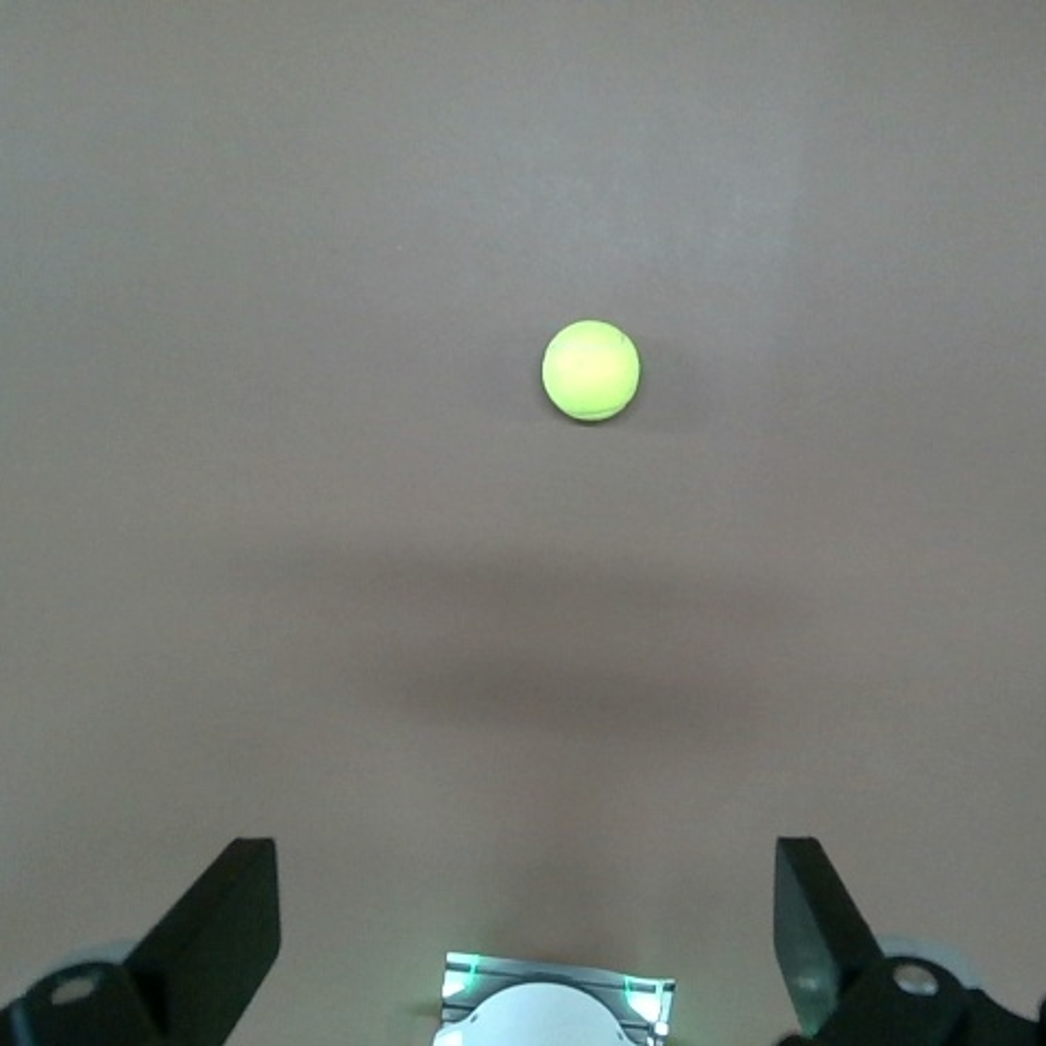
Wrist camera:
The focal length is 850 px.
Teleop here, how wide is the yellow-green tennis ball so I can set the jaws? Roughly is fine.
6 cm.
